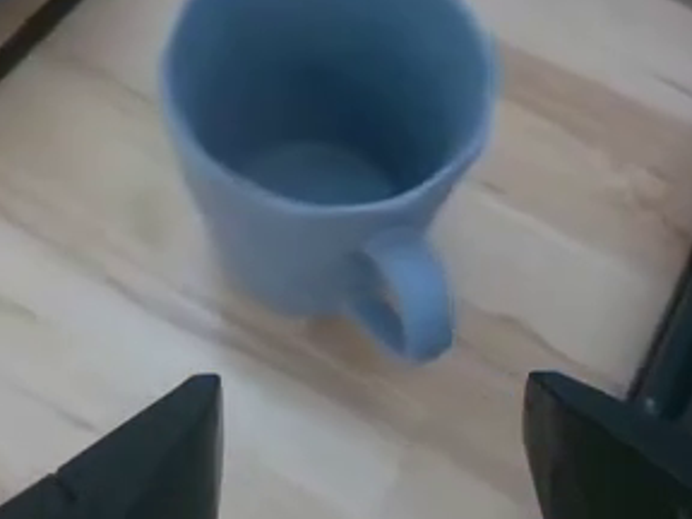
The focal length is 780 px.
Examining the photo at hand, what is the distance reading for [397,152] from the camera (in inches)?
11.02

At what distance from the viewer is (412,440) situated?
0.265 meters

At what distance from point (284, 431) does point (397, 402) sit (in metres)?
0.040

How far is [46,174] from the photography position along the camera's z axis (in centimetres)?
29.3

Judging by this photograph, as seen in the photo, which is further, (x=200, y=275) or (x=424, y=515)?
(x=200, y=275)

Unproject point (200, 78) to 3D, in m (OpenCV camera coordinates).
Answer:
(-0.043, -0.054, 0.229)

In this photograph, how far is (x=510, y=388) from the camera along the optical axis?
0.276 metres

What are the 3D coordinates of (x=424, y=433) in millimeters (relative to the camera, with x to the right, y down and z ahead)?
(26, 59, 267)

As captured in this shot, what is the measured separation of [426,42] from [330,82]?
0.045 meters

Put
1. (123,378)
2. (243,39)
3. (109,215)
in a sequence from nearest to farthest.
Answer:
(243,39)
(123,378)
(109,215)

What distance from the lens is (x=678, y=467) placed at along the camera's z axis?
75 millimetres

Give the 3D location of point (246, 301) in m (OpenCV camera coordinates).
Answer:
(-0.036, 0.015, 0.280)

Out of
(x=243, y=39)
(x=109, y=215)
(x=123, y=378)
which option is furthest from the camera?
(x=109, y=215)

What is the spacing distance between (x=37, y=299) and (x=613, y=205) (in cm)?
22.1

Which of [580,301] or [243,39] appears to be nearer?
[243,39]

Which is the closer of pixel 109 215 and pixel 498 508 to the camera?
pixel 498 508

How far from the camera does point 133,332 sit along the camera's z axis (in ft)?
0.890

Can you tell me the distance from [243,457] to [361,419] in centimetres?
4.2

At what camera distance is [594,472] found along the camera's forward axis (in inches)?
3.41

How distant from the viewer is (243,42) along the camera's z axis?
240mm

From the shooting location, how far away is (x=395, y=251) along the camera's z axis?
20.0 centimetres

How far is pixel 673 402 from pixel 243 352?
145 millimetres
